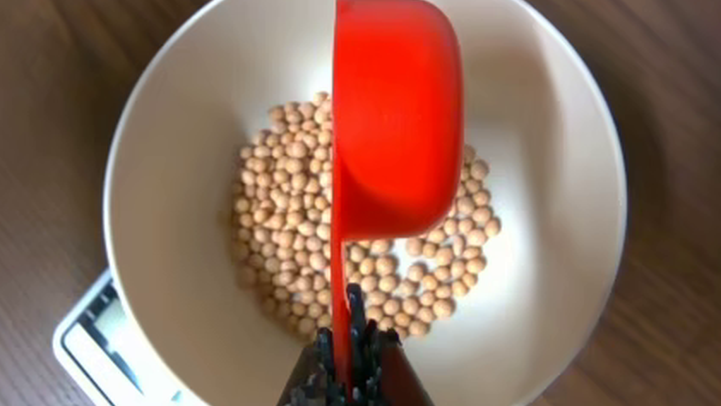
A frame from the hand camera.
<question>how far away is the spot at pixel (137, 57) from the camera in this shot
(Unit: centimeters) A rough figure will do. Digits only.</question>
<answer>30</answer>
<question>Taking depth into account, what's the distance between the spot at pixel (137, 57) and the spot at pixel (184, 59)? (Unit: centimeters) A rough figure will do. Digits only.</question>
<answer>13</answer>
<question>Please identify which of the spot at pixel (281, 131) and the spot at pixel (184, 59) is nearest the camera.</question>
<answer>spot at pixel (184, 59)</answer>
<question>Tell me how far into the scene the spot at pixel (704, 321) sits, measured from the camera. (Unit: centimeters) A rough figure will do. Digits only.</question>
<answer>26</answer>
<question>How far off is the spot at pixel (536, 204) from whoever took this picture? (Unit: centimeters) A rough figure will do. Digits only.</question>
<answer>22</answer>
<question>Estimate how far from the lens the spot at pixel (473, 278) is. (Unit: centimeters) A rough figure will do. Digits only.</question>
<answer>23</answer>
